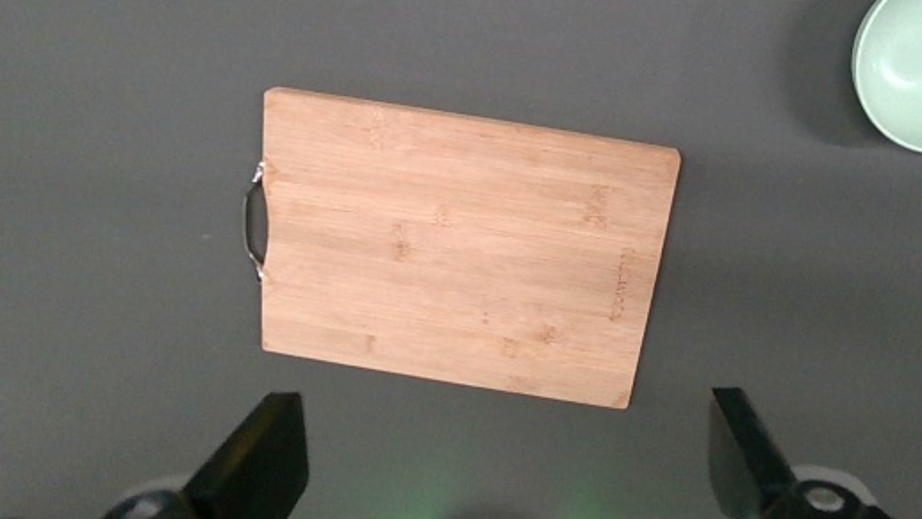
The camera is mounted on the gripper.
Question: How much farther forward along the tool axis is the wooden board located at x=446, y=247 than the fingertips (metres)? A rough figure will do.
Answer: roughly 0.41 metres

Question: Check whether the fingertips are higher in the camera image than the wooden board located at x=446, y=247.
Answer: no

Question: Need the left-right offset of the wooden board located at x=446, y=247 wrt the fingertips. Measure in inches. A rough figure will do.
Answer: left 3 inches

